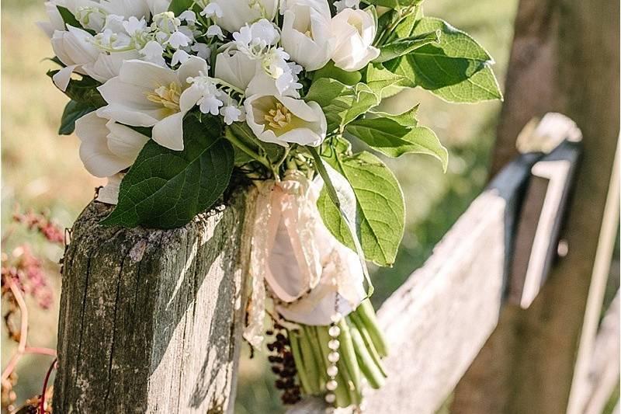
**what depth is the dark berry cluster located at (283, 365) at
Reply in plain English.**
About 86.0 centimetres.

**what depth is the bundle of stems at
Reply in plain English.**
About 83.0 centimetres.

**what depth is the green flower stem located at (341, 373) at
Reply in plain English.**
About 84.2 centimetres.

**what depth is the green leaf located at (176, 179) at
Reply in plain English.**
About 65.5 centimetres.

